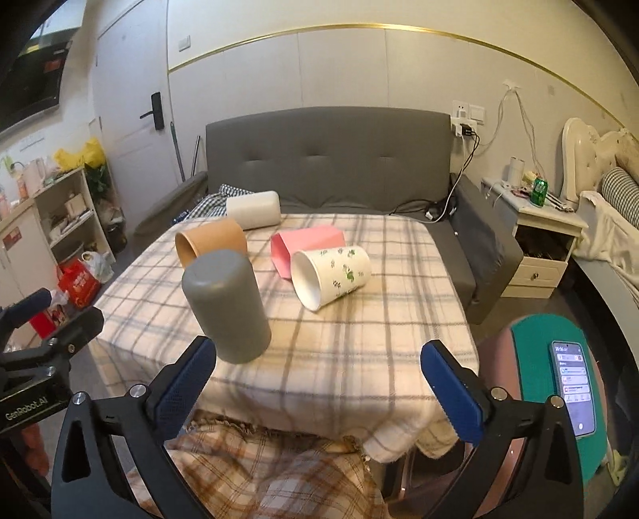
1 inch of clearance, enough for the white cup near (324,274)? No
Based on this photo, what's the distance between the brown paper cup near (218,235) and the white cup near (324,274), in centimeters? About 17.3 centimeters
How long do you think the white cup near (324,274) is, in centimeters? About 9.9 centimeters
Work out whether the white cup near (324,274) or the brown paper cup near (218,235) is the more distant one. The brown paper cup
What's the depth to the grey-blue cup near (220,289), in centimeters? About 18.5 centimeters
